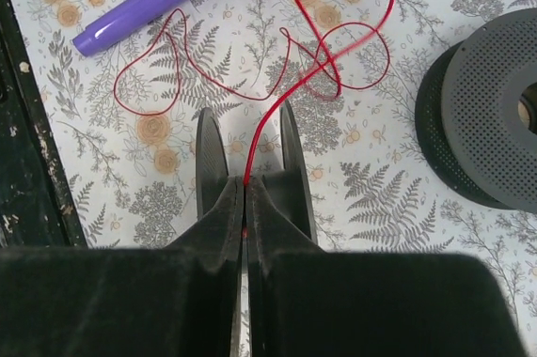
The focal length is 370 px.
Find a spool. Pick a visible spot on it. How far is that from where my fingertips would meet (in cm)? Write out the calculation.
Where the fingertips would meet: pixel (246, 185), depth ≈ 14.9 cm
Spool: pixel (481, 110), depth ≈ 34.6 cm
Forward = object depth - fingertip depth = 34.6 - 14.9 = 19.7 cm
Right of the fingertips ≈ 22.1 cm
Down from the fingertips ≈ -4.5 cm
Distance = √(forward² + right² + down²) = √(19.7² + 22.1² + (-4.5)²) = 29.9 cm
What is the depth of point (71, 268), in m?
0.033
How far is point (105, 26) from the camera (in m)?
0.408
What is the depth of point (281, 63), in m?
0.426
